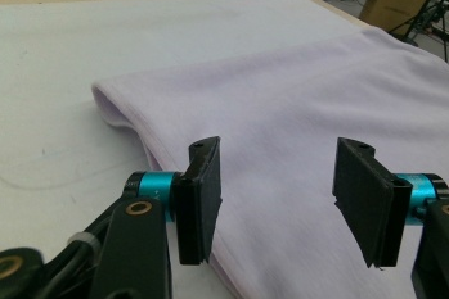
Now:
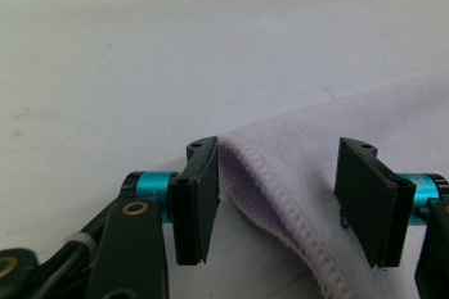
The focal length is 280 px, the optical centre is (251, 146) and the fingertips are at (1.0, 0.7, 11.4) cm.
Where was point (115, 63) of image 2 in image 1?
[29, 62]
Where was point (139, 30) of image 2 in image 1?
[49, 43]
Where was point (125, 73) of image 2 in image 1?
[37, 67]
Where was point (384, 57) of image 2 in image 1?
[234, 49]
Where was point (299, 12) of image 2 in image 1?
[174, 27]
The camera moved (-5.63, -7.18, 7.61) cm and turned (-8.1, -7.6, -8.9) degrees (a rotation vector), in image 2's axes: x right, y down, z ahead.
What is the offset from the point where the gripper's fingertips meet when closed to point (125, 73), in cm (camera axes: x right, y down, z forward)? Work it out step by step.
In image 1: (37, 67)
Lens distortion: small
Without the rotation = (37, 67) rotated by (8.1, 7.6, 8.9) degrees = (97, 2)
Shift in y = 2 - 73 = -71 px
Pixels from centre = 2 - 146 = -144 px
Depth = (focal length × move down - pixels from centre × move ahead) / shift = (280 × (-7.18) - (-144) × 7.61) / (-71) = (-2010.4 - (-1095.84)) / (-71) = -914.56 / (-71) = 12.9 cm
Right of the camera = (x - centre x) × depth / focal length = (125 - 251) × 12.9 / 280 = -5.8 cm
Down from the camera = (y - centre y) × depth / focal length = (73 - 146) × 12.9 / 280 = -3.4 cm
Offset = (right, down, depth) - fingertips = (-5.8, -3.4, 12.9) - (1.0, 0.7, 11.4) = (-6.8, -4.1, 1.5) cm
Would the fingertips close on that exact spot? no
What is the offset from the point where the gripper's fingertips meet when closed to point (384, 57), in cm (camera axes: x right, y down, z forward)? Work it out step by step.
In image 1: (234, 49)
Lens distortion: small
Without the rotation = (234, 49) rotated by (8.1, 7.6, 8.9) degrees = (291, 3)
Shift in x = 291 - 384 = -93 px
Pixels from centre = 291 - 251 = 40 px
Depth = (focal length × move right - pixels from centre × move ahead) / shift = (280 × (-5.63) - 40 × 7.61) / (-93) = (-1576.4 - 304.4) / (-93) = -1880.8 / (-93) = 20.2 cm
Right of the camera = (x - centre x) × depth / focal length = (384 - 251) × 20.2 / 280 = 9.6 cm
Down from the camera = (y - centre y) × depth / focal length = (57 - 146) × 20.2 / 280 = -6.4 cm
Offset = (right, down, depth) - fingertips = (9.6, -6.4, 20.2) - (1.0, 0.7, 11.4) = (8.6, -7.1, 8.8) cm
Would the fingertips close on that exact spot? no
